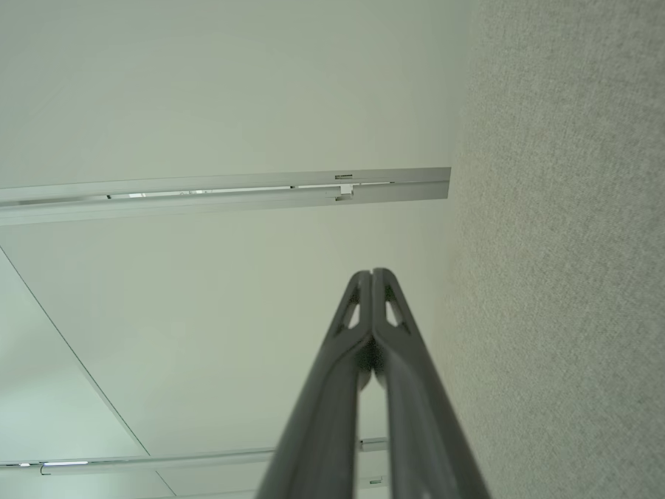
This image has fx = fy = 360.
The real-world distance between the surface at (230, 164) and the surface at (256, 318) is approximately 40.2 centimetres.
In camera coordinates, the surface at (64, 47) has a depth of 61.6 centimetres.
Measured in 3D, the distance from the surface at (83, 232) to the surface at (276, 107) is 49.3 centimetres.
